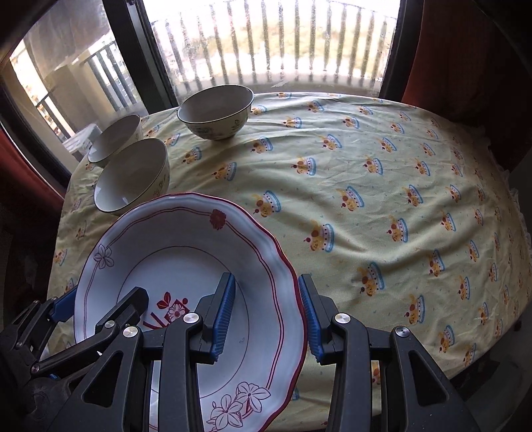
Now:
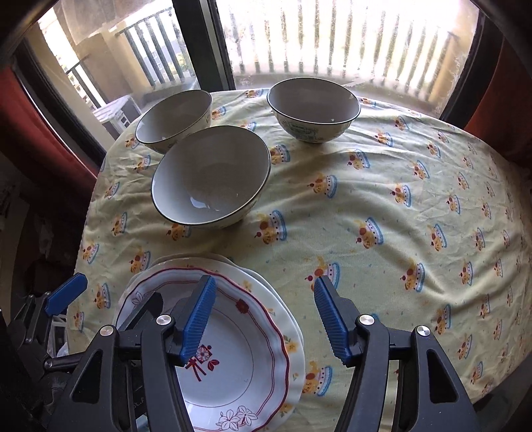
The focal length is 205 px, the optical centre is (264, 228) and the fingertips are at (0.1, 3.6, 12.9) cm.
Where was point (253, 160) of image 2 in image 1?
[156, 161]
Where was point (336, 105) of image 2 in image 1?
[234, 104]
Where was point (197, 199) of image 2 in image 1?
[127, 198]
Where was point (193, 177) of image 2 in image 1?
[123, 183]
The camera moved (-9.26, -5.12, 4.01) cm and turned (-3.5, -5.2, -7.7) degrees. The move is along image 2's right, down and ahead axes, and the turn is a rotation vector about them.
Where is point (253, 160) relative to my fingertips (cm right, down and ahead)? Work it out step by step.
In image 1: (156, 161)
Lens distortion: too large to triangulate
Depth by eye ≈ 20.8 cm
Right of the camera ≈ -1.2 cm
Down from the camera ≈ -7.2 cm
From the fingertips = (right, down, depth) - fingertips = (-1.2, -7.2, 20.8) - (0.1, 3.6, 12.9) = (-1.3, -10.8, 7.9) cm
Is that point where the fingertips would close? no
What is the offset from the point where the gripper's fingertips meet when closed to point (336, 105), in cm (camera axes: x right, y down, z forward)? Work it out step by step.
In image 1: (234, 104)
Lens distortion: too large to triangulate
Depth by eye ≈ 24.9 cm
Right of the camera ≈ 10.6 cm
Down from the camera ≈ -18.1 cm
From the fingertips = (right, down, depth) - fingertips = (10.6, -18.1, 24.9) - (0.1, 3.6, 12.9) = (10.5, -21.7, 12.0) cm
Is that point where the fingertips would close? no
